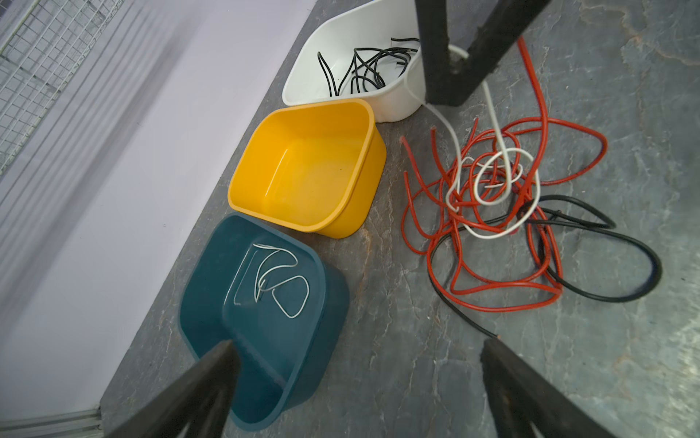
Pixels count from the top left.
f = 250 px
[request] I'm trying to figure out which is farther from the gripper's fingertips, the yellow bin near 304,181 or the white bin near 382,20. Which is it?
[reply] white bin
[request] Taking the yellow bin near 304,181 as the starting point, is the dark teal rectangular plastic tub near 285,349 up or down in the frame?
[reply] down
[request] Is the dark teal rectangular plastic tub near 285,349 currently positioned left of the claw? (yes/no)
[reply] yes
